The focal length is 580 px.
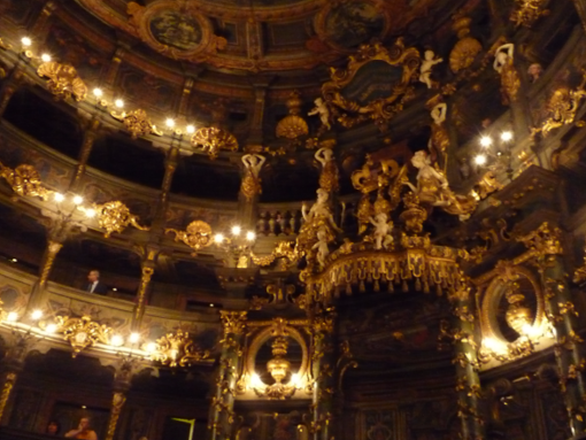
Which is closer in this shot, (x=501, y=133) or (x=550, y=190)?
(x=550, y=190)

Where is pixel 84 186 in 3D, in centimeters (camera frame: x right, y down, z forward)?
(-573, -92, 1581)

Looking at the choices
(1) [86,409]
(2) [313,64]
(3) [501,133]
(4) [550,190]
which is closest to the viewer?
(4) [550,190]

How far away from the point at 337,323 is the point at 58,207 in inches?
306

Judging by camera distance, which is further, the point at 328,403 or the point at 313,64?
the point at 313,64

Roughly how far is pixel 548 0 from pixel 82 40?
42.7ft

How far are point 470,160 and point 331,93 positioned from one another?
5.53 meters

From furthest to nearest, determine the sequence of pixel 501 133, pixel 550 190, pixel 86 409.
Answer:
pixel 86 409
pixel 501 133
pixel 550 190

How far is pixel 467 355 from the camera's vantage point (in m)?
11.5

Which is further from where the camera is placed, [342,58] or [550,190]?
[342,58]

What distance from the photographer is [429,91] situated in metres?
15.8

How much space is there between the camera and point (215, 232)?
16.5 meters

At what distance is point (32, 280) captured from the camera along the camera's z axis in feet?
46.8

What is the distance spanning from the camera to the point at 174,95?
1873 centimetres

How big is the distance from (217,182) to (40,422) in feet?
28.5

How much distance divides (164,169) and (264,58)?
5.00 meters

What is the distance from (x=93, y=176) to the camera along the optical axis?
16114 mm

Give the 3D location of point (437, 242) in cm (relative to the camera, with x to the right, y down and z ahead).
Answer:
(329, 52, 1311)

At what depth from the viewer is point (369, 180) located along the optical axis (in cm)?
1472

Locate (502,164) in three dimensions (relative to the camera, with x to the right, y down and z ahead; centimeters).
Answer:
(465, -122, 1274)

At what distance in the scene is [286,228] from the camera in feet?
53.0

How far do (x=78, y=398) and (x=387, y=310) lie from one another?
9.06m

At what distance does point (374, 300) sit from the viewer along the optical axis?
1306cm
